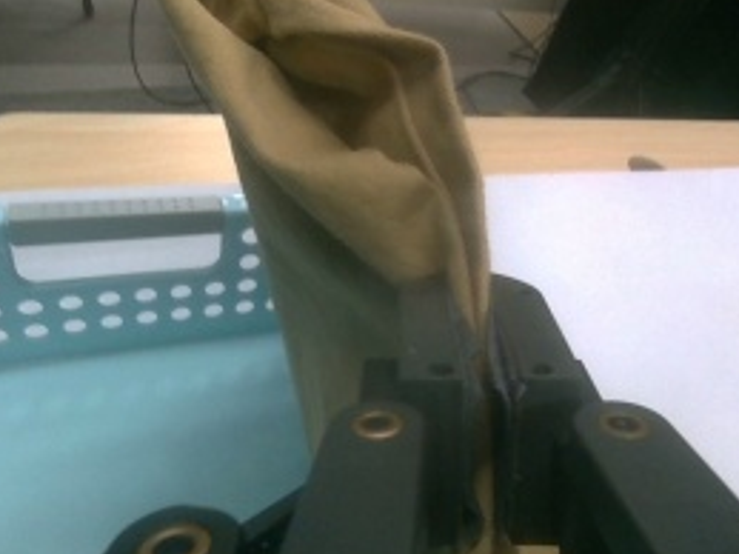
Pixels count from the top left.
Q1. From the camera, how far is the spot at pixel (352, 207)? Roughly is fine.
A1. 0.10 m.

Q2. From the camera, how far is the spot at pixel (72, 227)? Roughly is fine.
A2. 0.24 m.

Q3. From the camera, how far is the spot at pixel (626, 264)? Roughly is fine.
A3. 0.45 m.

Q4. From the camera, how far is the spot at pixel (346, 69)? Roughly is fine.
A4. 0.11 m.

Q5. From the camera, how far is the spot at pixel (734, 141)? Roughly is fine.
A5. 0.68 m.

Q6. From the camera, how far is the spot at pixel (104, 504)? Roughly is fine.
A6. 0.25 m.

